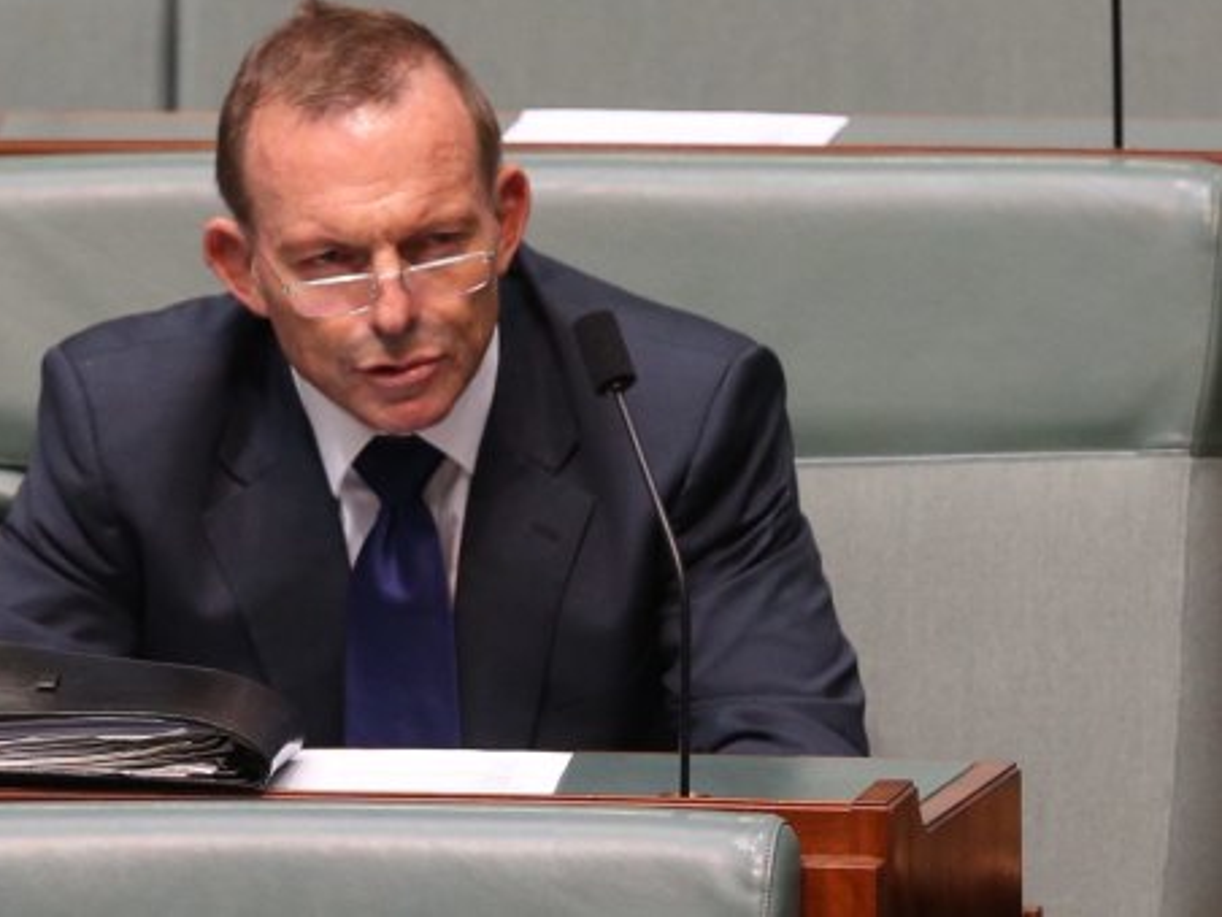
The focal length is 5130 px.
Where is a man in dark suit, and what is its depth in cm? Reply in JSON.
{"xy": [463, 371], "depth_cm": 359.1}
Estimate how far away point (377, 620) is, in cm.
367.7
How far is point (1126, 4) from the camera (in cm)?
519.6
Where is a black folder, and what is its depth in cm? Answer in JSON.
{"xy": [85, 720], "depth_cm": 306.9}
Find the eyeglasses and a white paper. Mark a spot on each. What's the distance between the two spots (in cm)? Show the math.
Eyeglasses: at (371, 285), depth ≈ 359.0 cm
White paper: at (674, 128), depth ≈ 429.6 cm
Gap in the image plane ≈ 29.5 cm
Depth gap = 429.6 - 359.0 = 70.6 cm
Straight-line distance = √(gap in the image plane² + depth gap²) = √(29.5² + 70.6²) = 76.5 cm
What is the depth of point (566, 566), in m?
3.649
